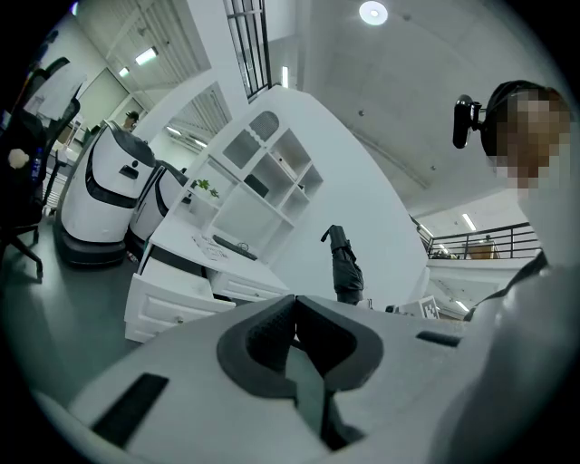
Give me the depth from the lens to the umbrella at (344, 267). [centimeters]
21.0

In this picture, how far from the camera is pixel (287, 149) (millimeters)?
1227

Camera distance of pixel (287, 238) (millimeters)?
1356

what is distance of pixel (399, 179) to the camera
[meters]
4.505

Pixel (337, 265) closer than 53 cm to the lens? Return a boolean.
True

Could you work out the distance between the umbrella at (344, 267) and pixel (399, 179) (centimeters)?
639.7

